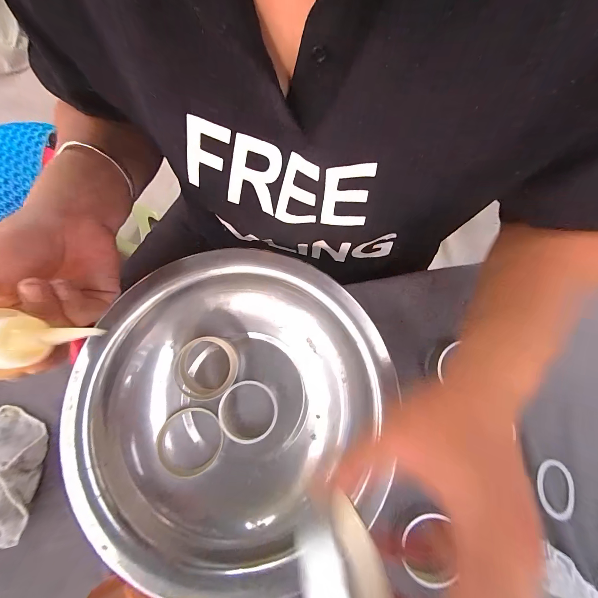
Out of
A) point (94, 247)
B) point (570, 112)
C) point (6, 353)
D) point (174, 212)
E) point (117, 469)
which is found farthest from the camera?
point (174, 212)

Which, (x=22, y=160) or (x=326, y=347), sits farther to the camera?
(x=22, y=160)

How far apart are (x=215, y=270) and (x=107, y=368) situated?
0.146 metres

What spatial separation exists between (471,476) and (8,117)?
208.7 centimetres

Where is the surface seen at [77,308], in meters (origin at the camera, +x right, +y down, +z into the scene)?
(-0.160, 0.007, 0.193)

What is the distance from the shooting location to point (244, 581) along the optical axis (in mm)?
223

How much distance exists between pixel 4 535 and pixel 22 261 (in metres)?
0.274

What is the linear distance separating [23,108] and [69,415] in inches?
74.09

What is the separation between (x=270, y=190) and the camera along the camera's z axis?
0.780ft

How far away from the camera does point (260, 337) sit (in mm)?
326

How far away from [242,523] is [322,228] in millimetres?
288

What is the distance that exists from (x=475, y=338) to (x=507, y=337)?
0.020m

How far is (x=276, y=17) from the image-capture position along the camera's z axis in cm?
15.6

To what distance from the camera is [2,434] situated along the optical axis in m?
0.295

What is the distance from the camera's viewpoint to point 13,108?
128.5 centimetres

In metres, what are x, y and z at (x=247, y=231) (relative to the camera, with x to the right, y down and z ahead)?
(-0.054, -0.071, 0.277)

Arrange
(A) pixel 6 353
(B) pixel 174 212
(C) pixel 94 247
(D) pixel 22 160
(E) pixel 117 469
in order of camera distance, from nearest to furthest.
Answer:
(A) pixel 6 353 → (C) pixel 94 247 → (E) pixel 117 469 → (B) pixel 174 212 → (D) pixel 22 160

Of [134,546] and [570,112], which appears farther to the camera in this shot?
[134,546]

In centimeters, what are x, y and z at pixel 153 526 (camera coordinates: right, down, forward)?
(-13.1, 20.5, 24.1)

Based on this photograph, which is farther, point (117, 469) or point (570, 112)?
point (117, 469)

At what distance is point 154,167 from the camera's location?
13.24 inches

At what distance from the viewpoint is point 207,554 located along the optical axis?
0.236m

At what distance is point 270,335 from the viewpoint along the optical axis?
1.066 ft
